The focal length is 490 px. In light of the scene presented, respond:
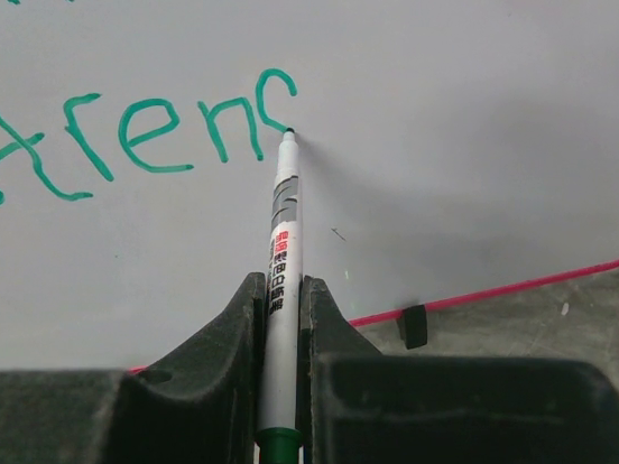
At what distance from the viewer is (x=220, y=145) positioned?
198mm

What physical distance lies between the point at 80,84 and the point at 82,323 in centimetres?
12.6

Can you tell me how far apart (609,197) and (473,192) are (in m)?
0.078

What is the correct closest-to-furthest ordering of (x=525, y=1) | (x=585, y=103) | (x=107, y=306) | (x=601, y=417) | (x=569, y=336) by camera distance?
(x=601, y=417) → (x=525, y=1) → (x=585, y=103) → (x=107, y=306) → (x=569, y=336)

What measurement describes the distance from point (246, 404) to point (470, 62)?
0.527 feet

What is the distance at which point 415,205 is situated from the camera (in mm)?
233

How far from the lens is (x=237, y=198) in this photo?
0.215 m

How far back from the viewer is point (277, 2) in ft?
0.548

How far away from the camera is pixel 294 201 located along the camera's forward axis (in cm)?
16.0

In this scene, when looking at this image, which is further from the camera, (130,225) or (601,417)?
(130,225)

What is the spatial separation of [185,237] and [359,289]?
9.7cm

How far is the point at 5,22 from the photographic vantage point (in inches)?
6.20

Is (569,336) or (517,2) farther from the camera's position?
(569,336)

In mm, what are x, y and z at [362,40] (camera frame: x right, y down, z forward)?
(20, -71, 180)

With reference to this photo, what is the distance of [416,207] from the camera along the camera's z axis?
23.5cm

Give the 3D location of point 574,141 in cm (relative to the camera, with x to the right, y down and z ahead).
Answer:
(12.3, -4.2, 22.3)

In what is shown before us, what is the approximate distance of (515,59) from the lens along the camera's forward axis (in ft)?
0.634

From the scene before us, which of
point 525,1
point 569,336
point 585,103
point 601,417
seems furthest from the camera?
point 569,336

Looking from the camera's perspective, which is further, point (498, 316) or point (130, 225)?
point (498, 316)

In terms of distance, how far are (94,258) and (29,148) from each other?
2.29 inches

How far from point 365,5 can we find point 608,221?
0.598 ft

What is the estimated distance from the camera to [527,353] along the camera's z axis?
0.303 m

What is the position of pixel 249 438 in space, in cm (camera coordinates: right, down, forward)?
(-1.2, 4.0, 9.4)
